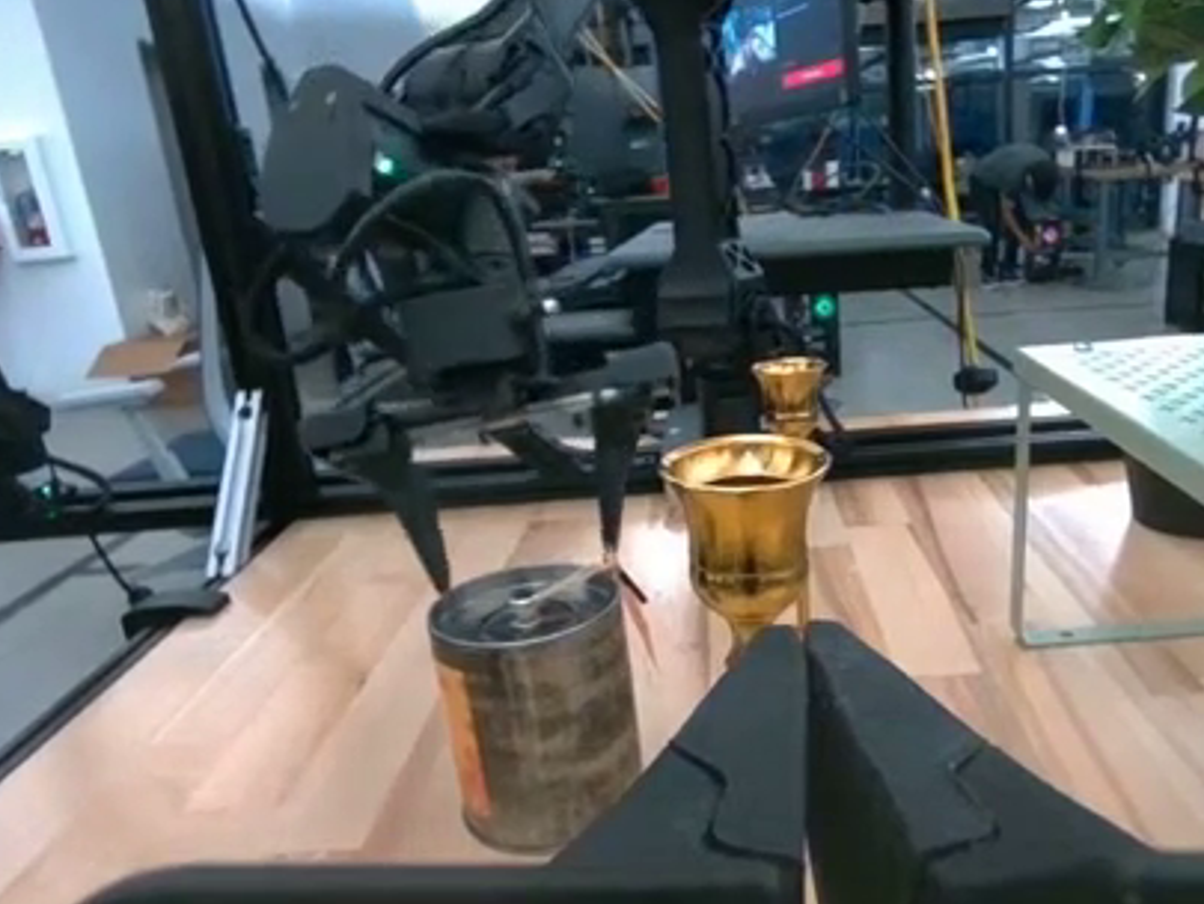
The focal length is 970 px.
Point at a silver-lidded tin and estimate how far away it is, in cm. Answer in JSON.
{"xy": [533, 658], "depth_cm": 34.2}
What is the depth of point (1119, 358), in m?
0.421
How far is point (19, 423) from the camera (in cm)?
75.7
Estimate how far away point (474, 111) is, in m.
0.454
